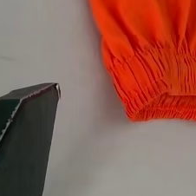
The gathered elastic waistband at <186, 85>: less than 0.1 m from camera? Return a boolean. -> False
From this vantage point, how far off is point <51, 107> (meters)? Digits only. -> 0.100
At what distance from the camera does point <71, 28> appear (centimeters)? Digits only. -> 17.4
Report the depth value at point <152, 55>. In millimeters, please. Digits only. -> 171
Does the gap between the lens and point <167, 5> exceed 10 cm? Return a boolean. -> True
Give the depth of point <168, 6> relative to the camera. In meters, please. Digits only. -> 0.182
